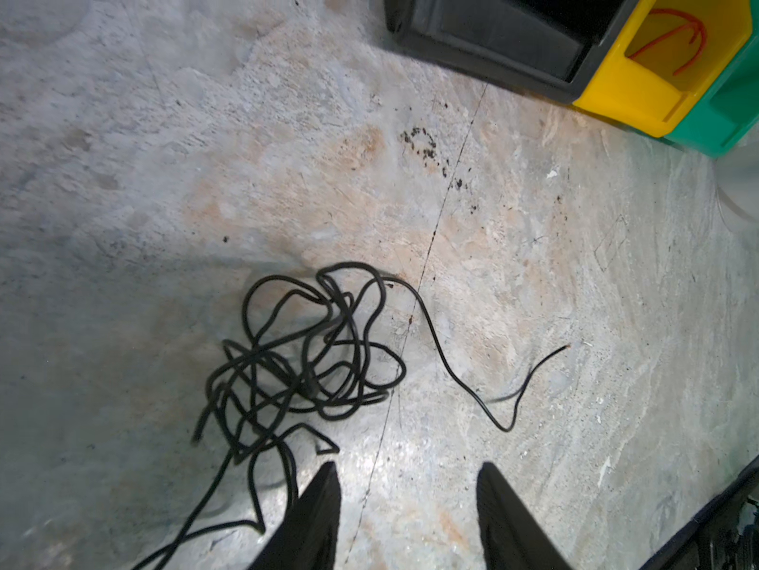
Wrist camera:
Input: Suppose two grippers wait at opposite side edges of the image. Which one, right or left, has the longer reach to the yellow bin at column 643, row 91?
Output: left
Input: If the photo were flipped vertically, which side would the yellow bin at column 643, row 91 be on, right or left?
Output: right
